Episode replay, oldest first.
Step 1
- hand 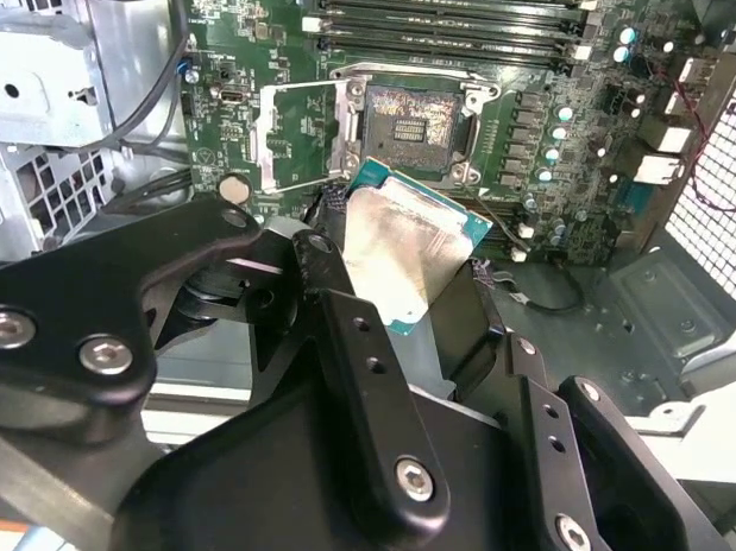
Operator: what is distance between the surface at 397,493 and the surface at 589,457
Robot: Roughly 6.3 cm.
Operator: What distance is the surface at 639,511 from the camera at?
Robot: Roughly 8.8 cm.
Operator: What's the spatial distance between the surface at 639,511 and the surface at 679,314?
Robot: Roughly 20.4 cm.
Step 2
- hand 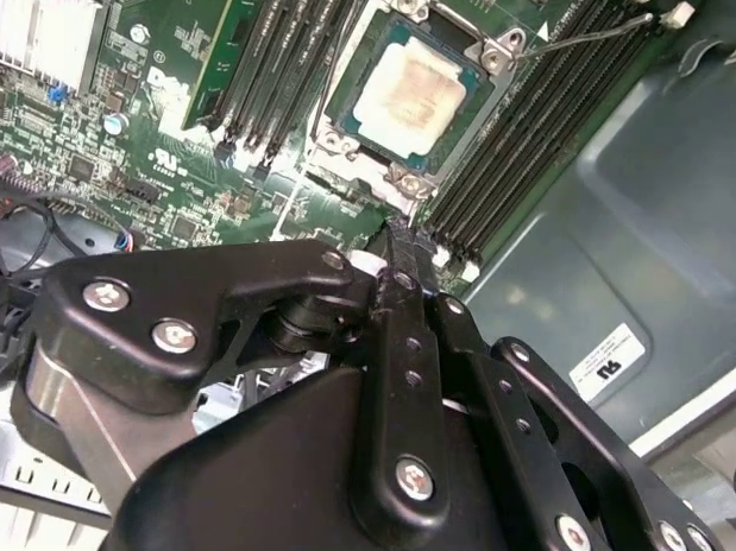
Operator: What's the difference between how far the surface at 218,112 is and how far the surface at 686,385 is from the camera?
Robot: Roughly 8.4 cm.
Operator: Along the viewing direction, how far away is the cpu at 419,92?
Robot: Roughly 21.8 cm.
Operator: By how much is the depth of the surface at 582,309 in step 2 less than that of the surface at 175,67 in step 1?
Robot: 5.6 cm.
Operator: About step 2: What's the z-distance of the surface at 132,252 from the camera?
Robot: Roughly 7.9 cm.
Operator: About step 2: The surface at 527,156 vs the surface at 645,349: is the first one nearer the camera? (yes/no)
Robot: No.
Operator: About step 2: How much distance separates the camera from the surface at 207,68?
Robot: Roughly 18.9 cm.
